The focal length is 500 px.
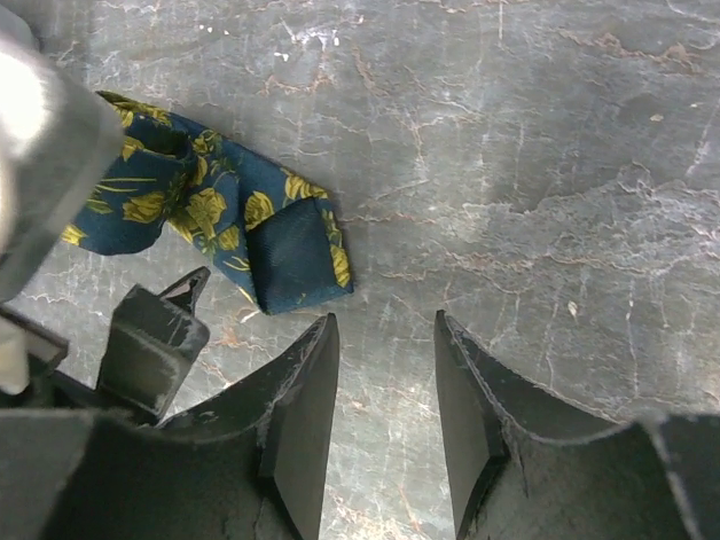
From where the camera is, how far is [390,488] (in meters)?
0.227

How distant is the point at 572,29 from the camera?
18.3cm

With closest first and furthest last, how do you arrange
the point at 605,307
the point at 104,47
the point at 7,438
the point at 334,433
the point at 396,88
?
the point at 7,438 < the point at 605,307 < the point at 396,88 < the point at 334,433 < the point at 104,47

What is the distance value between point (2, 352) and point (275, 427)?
0.250 ft

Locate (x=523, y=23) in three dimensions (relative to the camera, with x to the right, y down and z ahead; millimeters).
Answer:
(65, -98, 193)

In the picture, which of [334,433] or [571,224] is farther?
[334,433]

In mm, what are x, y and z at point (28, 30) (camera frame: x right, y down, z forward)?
(-235, -170, 365)

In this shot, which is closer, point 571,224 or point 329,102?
point 571,224

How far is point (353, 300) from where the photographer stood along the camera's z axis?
236 mm

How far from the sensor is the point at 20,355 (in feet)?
0.377

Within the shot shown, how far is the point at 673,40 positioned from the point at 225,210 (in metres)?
0.199

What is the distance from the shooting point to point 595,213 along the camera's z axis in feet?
0.588

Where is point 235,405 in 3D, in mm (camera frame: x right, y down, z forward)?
(-20, 22, 82)

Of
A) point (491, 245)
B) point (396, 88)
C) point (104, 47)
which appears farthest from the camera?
point (104, 47)

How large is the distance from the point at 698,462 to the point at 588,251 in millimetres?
165

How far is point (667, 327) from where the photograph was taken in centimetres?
16.8

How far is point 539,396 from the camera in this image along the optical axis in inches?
3.31

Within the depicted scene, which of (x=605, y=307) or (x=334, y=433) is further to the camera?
(x=334, y=433)

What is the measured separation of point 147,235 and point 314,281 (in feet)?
0.300

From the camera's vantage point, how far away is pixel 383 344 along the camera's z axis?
22.8cm

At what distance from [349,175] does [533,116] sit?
0.088 metres

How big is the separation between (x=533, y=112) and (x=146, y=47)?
0.247m

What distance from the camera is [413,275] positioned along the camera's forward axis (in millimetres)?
220
